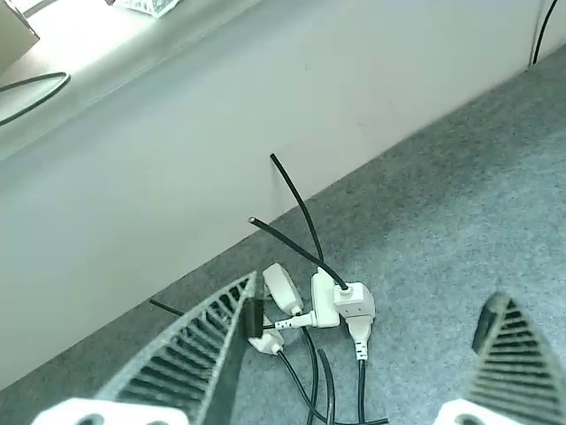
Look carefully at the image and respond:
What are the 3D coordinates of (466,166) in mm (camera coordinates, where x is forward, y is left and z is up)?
(441, -193, 52)

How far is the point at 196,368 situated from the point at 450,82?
45.0 cm

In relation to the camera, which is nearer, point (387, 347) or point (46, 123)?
point (46, 123)

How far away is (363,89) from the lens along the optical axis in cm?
41.0

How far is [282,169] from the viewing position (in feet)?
1.397

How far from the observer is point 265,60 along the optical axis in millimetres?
346

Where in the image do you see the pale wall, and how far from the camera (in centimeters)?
(222, 133), 37.9 centimeters

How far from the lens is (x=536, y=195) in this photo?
0.391m

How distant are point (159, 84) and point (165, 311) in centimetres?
28.0

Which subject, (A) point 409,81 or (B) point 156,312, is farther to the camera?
(B) point 156,312

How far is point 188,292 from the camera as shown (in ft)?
1.600

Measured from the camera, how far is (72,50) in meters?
0.310

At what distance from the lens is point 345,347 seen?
1.236 ft

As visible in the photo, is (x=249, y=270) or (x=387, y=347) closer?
(x=387, y=347)

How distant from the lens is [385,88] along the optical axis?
1.372 ft

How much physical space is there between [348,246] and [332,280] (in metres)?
0.073

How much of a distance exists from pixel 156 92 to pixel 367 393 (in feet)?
1.013

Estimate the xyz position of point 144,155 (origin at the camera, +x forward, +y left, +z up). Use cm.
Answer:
(36.2, 13.3, 5.2)
